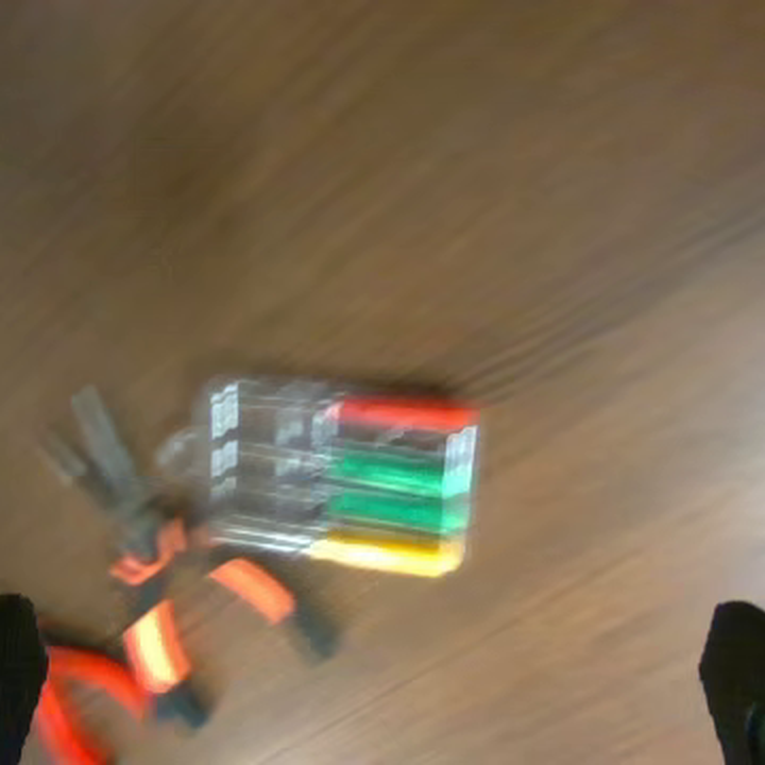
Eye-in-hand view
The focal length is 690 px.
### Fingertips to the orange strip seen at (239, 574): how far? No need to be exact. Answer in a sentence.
The distance separating the orange strip seen at (239, 574) from the fingertips is 23 cm.

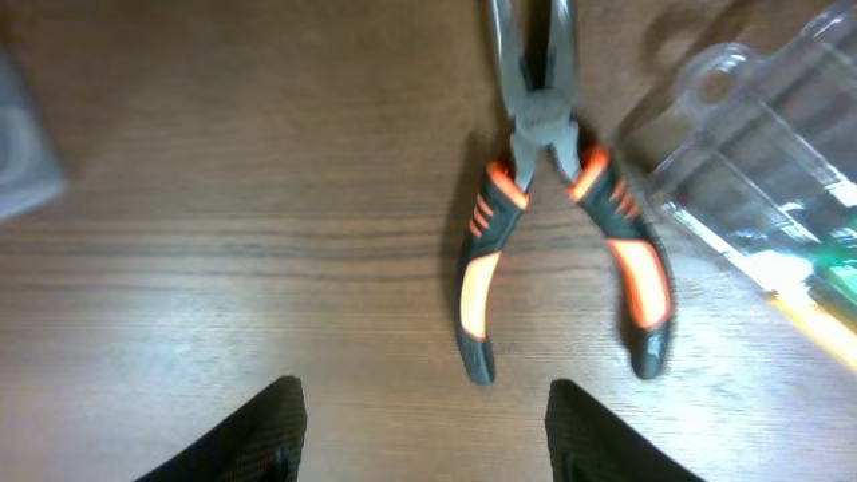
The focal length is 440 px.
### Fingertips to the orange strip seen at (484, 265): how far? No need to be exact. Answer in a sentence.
The distance separating the orange strip seen at (484, 265) from the fingertips is 7 cm.

